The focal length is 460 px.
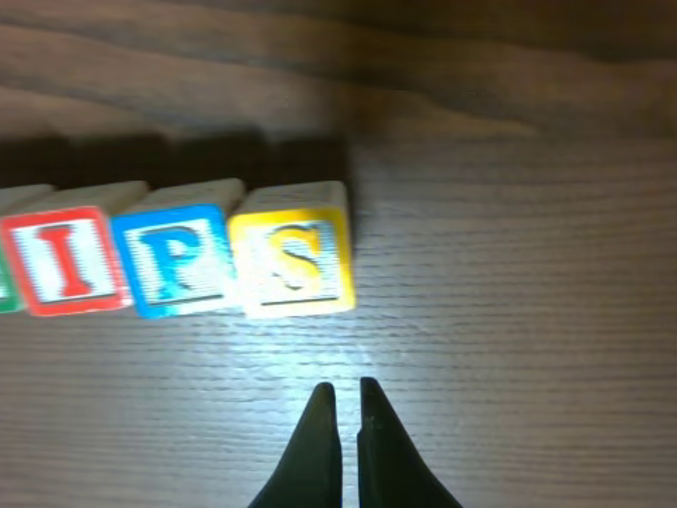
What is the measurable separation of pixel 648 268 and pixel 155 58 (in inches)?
6.63

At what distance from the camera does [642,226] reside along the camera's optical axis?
0.480ft

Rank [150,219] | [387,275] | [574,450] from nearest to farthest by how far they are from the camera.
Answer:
[150,219], [387,275], [574,450]

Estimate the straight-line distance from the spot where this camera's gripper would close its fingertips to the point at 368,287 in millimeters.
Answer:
66

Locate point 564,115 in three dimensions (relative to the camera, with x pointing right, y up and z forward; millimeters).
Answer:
(67, 41, 135)

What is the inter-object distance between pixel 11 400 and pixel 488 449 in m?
0.19

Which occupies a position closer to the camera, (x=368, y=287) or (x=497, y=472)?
(x=368, y=287)

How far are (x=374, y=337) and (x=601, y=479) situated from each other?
0.373ft

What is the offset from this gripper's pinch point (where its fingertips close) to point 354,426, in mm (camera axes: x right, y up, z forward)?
(7, -32, 82)

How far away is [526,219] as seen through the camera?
14.6 centimetres

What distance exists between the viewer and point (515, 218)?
0.15m

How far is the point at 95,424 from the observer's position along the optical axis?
17.8 cm

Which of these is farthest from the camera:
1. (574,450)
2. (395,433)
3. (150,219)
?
(574,450)

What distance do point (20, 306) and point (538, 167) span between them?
0.16m

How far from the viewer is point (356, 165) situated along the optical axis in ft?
0.46

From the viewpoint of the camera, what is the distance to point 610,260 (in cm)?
15.1

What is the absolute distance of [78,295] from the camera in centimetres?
12.4

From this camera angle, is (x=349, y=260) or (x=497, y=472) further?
(x=497, y=472)

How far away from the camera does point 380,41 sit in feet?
0.42

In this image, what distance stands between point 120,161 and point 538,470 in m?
0.19

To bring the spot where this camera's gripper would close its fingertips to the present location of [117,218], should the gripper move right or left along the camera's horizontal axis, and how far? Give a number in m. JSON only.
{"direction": "left", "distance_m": 0.056}

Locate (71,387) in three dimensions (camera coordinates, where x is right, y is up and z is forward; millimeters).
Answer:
(-102, -51, 172)

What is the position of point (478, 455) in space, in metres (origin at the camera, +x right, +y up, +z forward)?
(0.055, -0.079, 0.180)

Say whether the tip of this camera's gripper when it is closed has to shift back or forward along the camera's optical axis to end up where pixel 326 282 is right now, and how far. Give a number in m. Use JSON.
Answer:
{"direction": "forward", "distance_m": 0.027}

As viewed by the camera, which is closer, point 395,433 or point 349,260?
point 395,433

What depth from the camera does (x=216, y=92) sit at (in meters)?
0.13
